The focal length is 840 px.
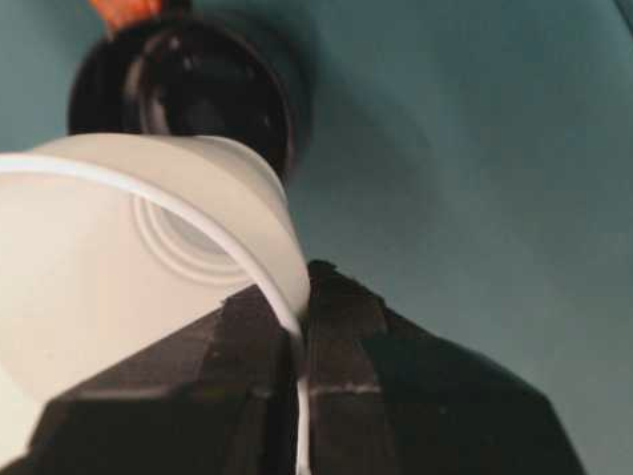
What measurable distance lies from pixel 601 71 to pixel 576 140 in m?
0.026

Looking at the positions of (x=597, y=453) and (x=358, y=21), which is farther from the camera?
(x=597, y=453)

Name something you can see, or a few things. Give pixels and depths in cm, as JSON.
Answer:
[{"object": "holder", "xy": [192, 91], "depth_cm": 31.2}, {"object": "cup", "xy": [65, 282], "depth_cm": 15.7}]

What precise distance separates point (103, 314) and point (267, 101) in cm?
16.6

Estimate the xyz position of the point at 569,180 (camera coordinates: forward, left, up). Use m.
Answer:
(0.315, -0.096, 0.022)

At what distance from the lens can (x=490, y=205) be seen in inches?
12.66

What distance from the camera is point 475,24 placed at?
0.304 m

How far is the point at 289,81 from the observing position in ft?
0.907

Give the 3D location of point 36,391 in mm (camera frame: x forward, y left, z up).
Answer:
(147, 49, -27)

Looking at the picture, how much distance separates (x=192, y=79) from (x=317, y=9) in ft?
0.171

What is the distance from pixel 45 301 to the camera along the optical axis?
6.04 inches

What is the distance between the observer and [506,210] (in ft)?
1.054

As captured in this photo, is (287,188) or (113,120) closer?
(113,120)

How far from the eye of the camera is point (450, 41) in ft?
1.007

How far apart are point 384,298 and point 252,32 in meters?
0.121

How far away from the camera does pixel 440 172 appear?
320 millimetres

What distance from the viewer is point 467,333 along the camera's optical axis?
33.7cm
